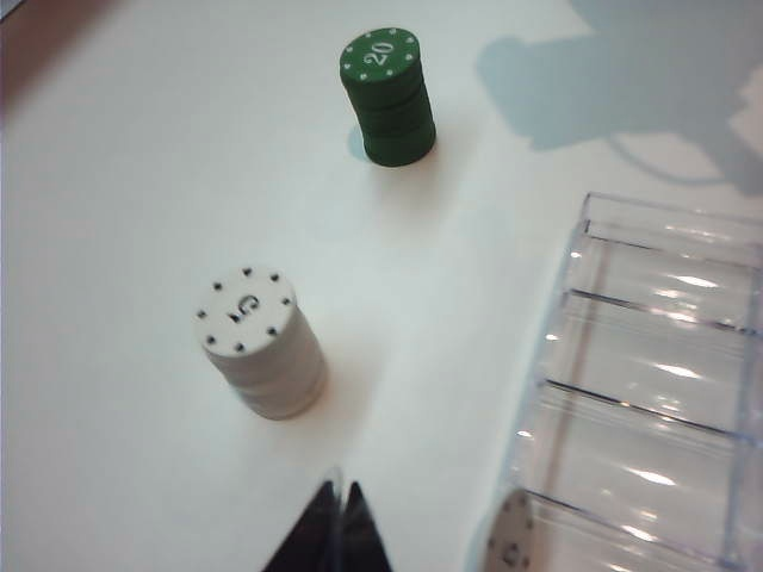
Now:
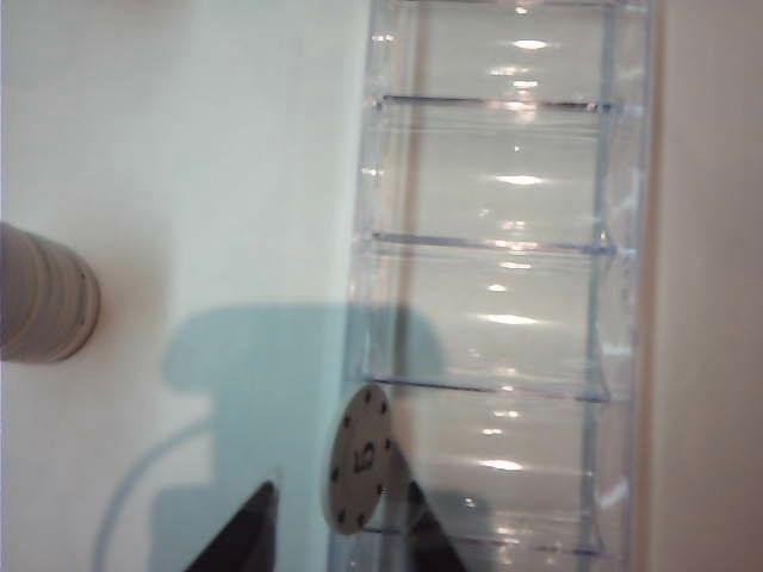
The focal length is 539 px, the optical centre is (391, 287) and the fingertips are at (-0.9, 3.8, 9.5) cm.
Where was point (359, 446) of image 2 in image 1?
[508, 540]
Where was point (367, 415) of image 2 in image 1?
[515, 521]
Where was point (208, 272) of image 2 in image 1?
[410, 380]
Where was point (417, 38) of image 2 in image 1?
[600, 262]
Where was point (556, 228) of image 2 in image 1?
[703, 413]
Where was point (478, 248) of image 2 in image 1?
[632, 412]
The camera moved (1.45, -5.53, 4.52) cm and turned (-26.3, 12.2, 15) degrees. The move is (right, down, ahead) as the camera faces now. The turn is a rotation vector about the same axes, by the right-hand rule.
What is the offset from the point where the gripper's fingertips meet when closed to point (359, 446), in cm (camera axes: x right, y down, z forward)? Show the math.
In image 1: (508, 540)
Lens distortion: small
Without the rotation = (508, 540) rotated by (26.3, -12.2, -15) degrees = (410, 255)
Parallax in y = 255 - 446 = -191 px
Pixels from centre = 255 - 287 = -32 px
Depth = (focal length * move down - pixels from centre * move ahead) / parallax = (539 * (-5.53) - (-32) * 4.52) / (-191) = (-2980.67 - (-144.64)) / (-191) = -2836.03 / (-191) = 14.8 cm
Right of the camera = (x - centre x) * depth / focal length = (359 - 391) * 14.8 / 539 = -0.9 cm
Down from the camera = (y - centre y) * depth / focal length = (446 - 287) * 14.8 / 539 = 4.4 cm
From the fingertips = (right, down, depth) - fingertips = (-0.9, 4.4, 14.8) - (-0.9, 3.8, 9.5) = (0.0, 0.6, 5.3) cm
If I closed now, would that point be between the fingertips? no
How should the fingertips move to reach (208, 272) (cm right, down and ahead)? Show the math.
In image 1: (410, 380)
Lens distortion: small
Without the rotation = (410, 380) rotated by (26.3, -12.2, -15) degrees = (283, 136)
Parallax in y = 136 - 272 = -136 px
Pixels from centre = 136 - 287 = -151 px
Depth = (focal length * move down - pixels from centre * move ahead) / parallax = (539 * (-5.53) - (-151) * 4.52) / (-136) = (-2980.67 - (-682.52)) / (-136) = -2298.15 / (-136) = 16.9 cm
Right of the camera = (x - centre x) * depth / focal length = (208 - 391) * 16.9 / 539 = -5.7 cm
Down from the camera = (y - centre y) * depth / focal length = (272 - 287) * 16.9 / 539 = -0.5 cm
From the fingertips = (right, down, depth) - fingertips = (-5.7, -0.5, 16.9) - (-0.9, 3.8, 9.5) = (-4.8, -4.3, 7.4) cm
If I closed now, would that point be between the fingertips? no
